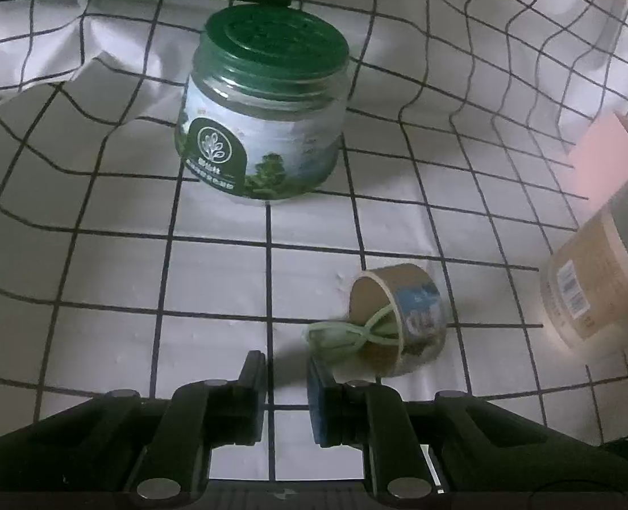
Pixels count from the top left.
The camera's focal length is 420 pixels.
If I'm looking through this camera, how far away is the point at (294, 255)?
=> 8.1 inches or so.
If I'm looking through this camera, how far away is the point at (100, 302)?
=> 6.6 inches or so.
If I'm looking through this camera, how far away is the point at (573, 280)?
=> 7.8 inches or so.
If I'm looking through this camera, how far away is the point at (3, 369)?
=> 5.4 inches or so.
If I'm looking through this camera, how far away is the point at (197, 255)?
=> 7.6 inches or so.
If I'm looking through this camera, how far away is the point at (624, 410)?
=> 8.0 inches or so.
